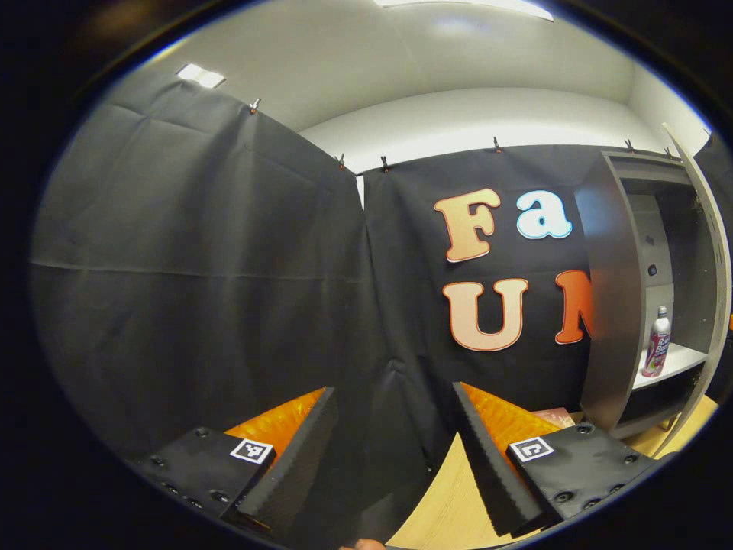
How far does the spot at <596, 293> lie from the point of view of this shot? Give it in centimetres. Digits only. 47.4
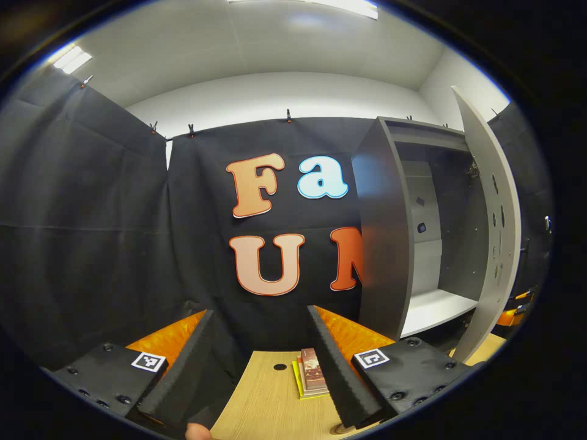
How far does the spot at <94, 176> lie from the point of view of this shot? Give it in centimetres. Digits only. 37.1
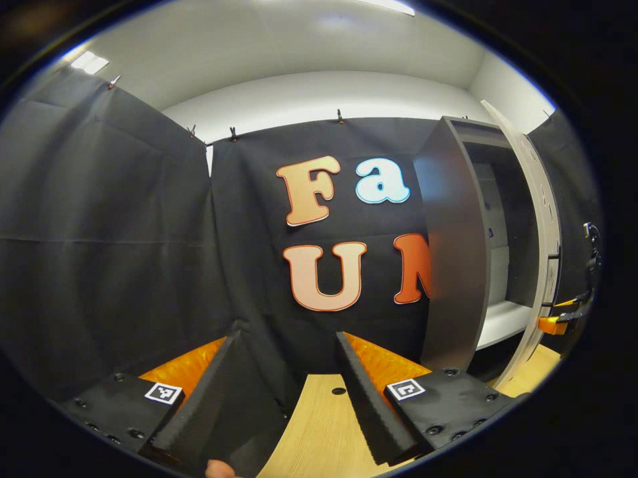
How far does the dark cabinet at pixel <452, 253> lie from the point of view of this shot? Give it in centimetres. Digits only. 50.2
